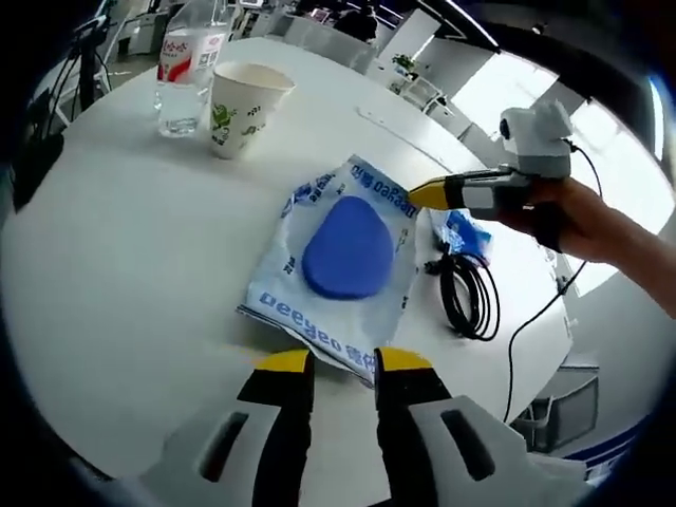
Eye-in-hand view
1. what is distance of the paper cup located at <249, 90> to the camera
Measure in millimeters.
Its depth is about 122 mm.
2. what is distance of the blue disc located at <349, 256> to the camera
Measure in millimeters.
Its depth is about 179 mm.
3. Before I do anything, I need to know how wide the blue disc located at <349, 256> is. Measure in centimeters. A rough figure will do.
Something like 7 cm.
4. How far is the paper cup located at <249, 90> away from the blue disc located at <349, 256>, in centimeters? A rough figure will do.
They're about 15 cm apart.
